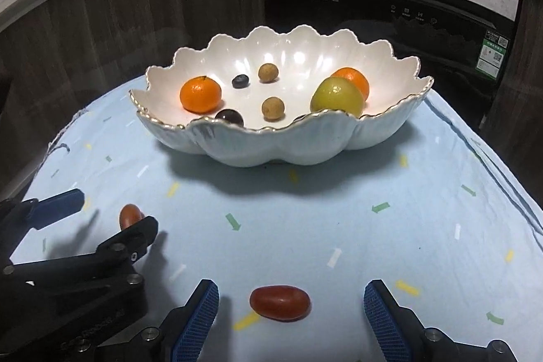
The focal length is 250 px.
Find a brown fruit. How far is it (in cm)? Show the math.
Position in the image: (279, 302)
Edge pixels: (249, 303), (310, 303)
Span in the image = 310 - 249 = 61 px
Physical span: about 3.1 cm
Depth = focal length * physical span / span in the image = 250 * 3.1 / 61 = 12.7 cm
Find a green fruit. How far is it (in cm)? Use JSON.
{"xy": [336, 92], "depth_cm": 18.9}
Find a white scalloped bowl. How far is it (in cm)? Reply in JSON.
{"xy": [307, 137], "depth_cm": 13.6}
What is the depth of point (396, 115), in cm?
14.4
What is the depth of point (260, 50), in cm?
29.9
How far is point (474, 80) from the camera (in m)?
0.323
